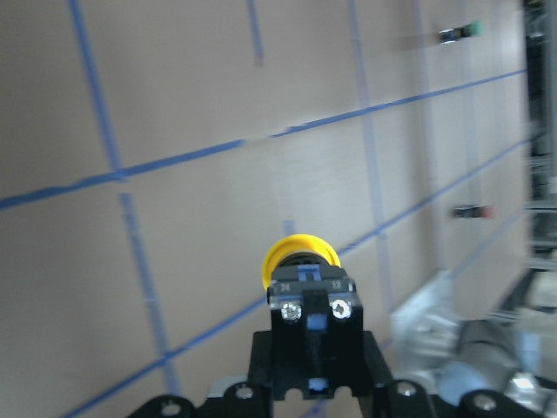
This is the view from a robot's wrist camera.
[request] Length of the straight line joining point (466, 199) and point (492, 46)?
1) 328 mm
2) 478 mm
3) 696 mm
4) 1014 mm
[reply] 2
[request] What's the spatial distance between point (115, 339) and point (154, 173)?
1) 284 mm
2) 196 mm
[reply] 2
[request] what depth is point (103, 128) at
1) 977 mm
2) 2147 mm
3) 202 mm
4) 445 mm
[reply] 4
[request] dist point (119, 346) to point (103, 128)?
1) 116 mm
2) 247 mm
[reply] 2
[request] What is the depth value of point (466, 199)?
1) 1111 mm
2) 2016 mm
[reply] 1
